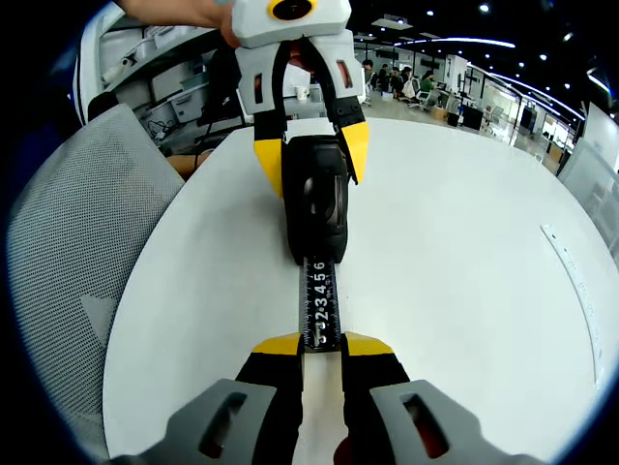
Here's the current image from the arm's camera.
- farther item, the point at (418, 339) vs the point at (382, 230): The point at (382, 230).
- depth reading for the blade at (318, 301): 0.128 m.
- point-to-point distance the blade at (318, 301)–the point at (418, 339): 0.077 m.
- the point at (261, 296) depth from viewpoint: 0.149 m.
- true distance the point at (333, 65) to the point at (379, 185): 0.159 m.
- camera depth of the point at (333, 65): 0.115 m.
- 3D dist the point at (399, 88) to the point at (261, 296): 6.037 m.
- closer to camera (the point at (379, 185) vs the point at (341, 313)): The point at (341, 313).
